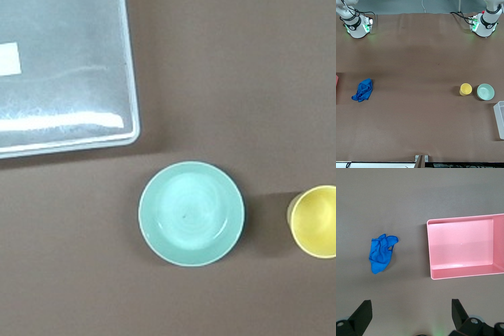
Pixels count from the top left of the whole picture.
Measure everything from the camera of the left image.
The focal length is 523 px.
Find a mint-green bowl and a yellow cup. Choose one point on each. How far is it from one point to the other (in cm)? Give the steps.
Mint-green bowl: pixel (190, 212), depth ~ 63.3 cm
Yellow cup: pixel (325, 220), depth ~ 58.9 cm
Offset in the image plane ~ 15.4 cm
Depth offset = 63.3 - 58.9 = 4.4 cm
Distance = sqrt(offset in the image plane**2 + depth offset**2) = sqrt(15.4**2 + 4.4**2) = 16.0 cm
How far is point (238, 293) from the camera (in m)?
0.648
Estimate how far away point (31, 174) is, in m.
0.628
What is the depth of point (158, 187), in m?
0.617
